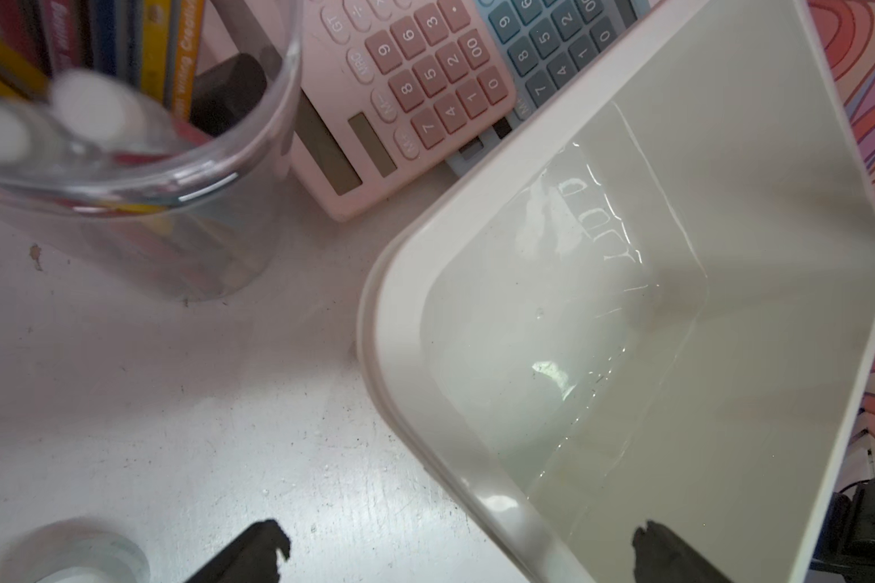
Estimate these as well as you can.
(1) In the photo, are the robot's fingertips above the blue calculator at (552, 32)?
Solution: No.
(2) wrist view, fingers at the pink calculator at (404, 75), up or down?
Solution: Up in the wrist-cam view.
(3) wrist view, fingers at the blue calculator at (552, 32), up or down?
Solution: Up in the wrist-cam view.
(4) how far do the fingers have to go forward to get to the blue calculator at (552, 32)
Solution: 24.2 centimetres.
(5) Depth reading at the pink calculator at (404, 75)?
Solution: Roughly 21.1 centimetres from the viewpoint.
